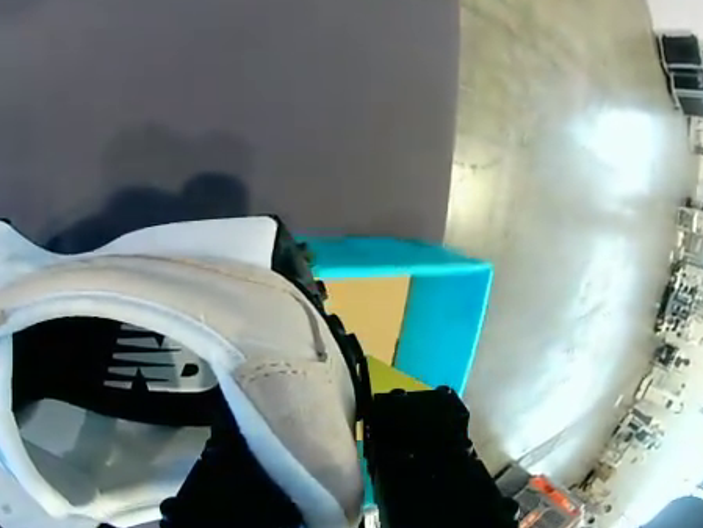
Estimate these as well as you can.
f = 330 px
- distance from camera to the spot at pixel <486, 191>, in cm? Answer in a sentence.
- From the lens, the spot at pixel <486, 191> is about 149.5 cm away.
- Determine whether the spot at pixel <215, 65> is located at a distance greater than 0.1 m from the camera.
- yes
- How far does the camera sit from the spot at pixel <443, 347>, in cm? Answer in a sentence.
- The range from the camera to the spot at pixel <443, 347> is 39.3 cm.
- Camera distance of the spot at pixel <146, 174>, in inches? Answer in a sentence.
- The spot at pixel <146, 174> appears at a camera distance of 11.6 in.
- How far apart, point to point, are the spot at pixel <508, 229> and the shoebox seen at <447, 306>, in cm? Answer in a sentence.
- In the real scene, the spot at pixel <508, 229> and the shoebox seen at <447, 306> are separated by 146.4 cm, point to point.
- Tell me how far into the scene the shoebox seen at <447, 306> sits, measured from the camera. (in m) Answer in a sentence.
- The distance between the lens and the shoebox seen at <447, 306> is 0.387 m.
